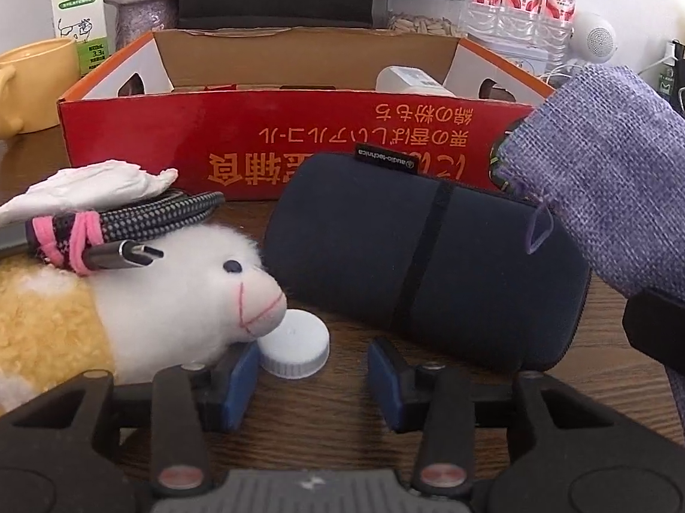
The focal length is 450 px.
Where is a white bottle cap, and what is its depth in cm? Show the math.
Position in the image: (296, 344)
Endpoints: (269, 374), (322, 321)
Apparent size = sqrt((322 - 269)**2 + (374 - 321)**2) = 75 px
Real size ~ 2.9 cm
Distance = focal length * real size / apparent size = 450 * 2.9 / 75 = 17.4 cm
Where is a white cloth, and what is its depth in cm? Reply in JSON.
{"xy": [77, 191], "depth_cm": 15.7}
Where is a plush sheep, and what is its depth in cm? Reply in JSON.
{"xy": [107, 316], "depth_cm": 12.0}
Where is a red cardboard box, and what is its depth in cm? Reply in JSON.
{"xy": [293, 137], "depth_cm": 24.5}
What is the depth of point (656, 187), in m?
0.10
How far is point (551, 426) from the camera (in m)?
0.07
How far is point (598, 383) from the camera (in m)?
0.16
